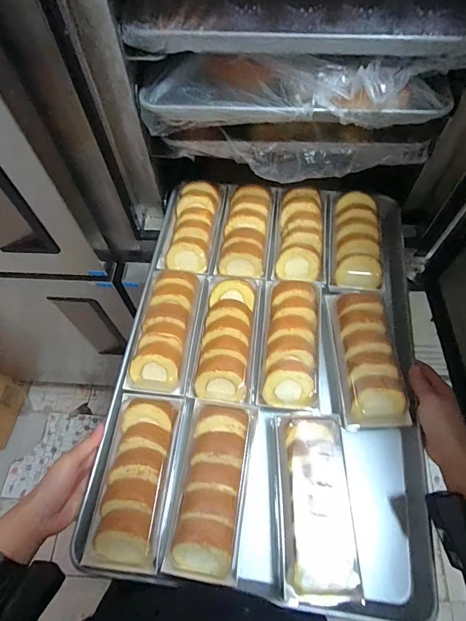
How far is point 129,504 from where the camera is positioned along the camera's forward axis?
0.403m

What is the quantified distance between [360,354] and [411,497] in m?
0.179

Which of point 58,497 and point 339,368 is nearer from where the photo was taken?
point 58,497

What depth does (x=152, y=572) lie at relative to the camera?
1.281ft

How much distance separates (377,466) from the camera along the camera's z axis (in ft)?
1.565

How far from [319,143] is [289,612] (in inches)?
21.93

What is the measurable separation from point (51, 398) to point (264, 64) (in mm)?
1389

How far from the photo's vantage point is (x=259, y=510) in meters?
0.453

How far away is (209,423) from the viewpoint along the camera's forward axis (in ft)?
1.485

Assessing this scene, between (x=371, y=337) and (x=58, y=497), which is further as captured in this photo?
(x=371, y=337)

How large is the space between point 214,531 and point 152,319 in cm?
27.4

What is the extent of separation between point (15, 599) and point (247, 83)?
2.067ft

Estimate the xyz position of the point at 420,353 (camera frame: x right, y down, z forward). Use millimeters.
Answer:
(304, 70, 598)

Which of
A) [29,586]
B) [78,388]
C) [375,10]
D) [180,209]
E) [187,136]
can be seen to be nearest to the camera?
[29,586]

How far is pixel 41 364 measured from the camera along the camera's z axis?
1440 mm

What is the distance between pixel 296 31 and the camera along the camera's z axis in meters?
0.414

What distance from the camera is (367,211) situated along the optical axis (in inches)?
23.12

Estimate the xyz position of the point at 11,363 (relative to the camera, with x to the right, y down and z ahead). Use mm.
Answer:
(-798, 190, 1325)

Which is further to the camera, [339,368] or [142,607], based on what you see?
[339,368]

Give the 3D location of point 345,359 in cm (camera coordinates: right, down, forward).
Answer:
(14.9, 6.6, 48.9)

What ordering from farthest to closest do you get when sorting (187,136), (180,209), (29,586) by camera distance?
(180,209) > (187,136) > (29,586)

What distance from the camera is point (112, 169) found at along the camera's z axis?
546mm

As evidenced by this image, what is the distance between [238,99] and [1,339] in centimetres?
118.7
